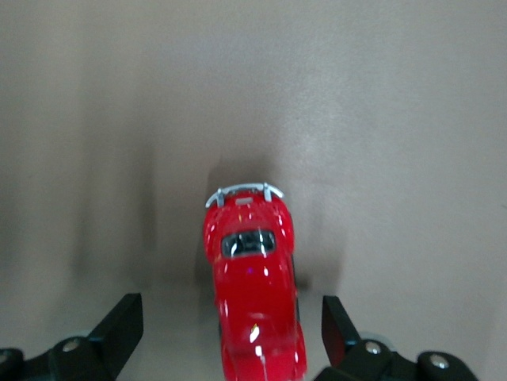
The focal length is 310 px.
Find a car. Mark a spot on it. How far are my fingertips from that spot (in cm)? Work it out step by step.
Where the fingertips would meet: at (235, 303), depth ≈ 16.4 cm
Car: at (247, 230), depth ≈ 12.9 cm
Ahead = object depth − fingertip depth = 12.9 − 16.4 = -3.5 cm
Right of the fingertips ≈ 0.7 cm
Down from the fingertips ≈ -4.3 cm
Total distance = √(ahead² + right² + down²) = √((-3.5)² + 0.7² + (-4.3)²) = 5.6 cm
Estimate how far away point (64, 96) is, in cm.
15.3
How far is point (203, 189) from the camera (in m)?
0.161
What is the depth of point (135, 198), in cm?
16.0
